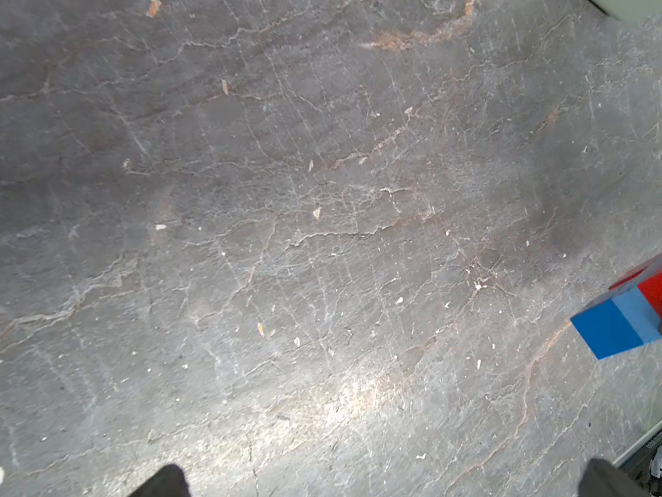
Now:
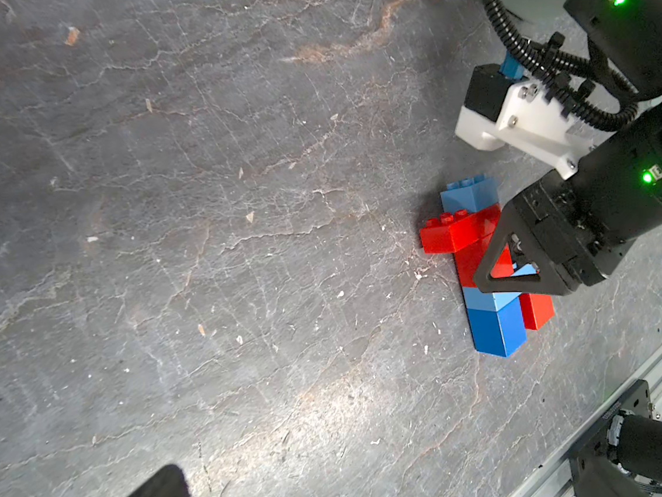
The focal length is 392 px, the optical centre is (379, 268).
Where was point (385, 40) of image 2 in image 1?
[467, 29]
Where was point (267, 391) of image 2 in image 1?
[319, 397]
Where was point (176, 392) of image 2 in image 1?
[231, 391]
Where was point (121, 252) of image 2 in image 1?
[187, 242]
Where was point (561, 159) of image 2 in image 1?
moved
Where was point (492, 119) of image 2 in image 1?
moved
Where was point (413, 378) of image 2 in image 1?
[464, 393]
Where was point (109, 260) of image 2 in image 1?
[175, 250]
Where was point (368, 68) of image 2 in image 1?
[446, 59]
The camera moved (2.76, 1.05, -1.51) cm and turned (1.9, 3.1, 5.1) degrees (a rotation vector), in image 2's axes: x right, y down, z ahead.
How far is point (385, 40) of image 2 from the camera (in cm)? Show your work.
Match in image 1: (467, 29)
Lens distortion: small, but non-square pixels can throw off triangulation
Depth by eye: about 29.4 cm
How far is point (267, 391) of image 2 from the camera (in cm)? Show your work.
Match in image 1: (319, 397)
Lens distortion: small, but non-square pixels can throw off triangulation
Depth by eye: about 23.2 cm
